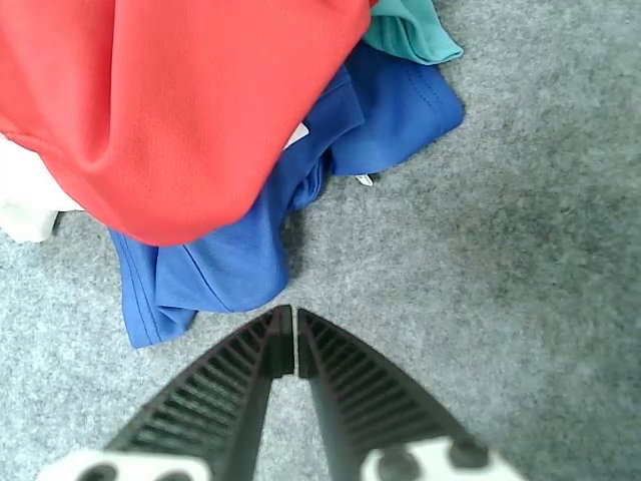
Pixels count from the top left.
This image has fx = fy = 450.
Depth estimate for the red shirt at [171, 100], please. Around 13.0cm
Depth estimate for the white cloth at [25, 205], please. Around 26.2cm
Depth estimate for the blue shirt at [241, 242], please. Around 22.6cm
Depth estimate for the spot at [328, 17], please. Around 13.1cm
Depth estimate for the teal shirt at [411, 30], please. Around 21.1cm
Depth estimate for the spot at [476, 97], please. Around 23.8cm
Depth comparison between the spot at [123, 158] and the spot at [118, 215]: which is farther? The spot at [118, 215]
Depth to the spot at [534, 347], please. Around 22.5cm
